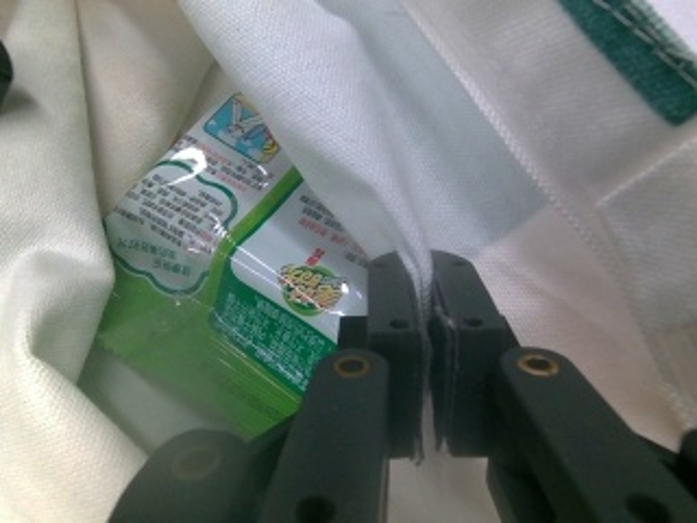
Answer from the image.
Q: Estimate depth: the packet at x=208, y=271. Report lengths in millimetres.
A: 143 mm
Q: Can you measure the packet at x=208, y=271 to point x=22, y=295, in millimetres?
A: 47 mm
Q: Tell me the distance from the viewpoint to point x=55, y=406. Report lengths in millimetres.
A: 94 mm
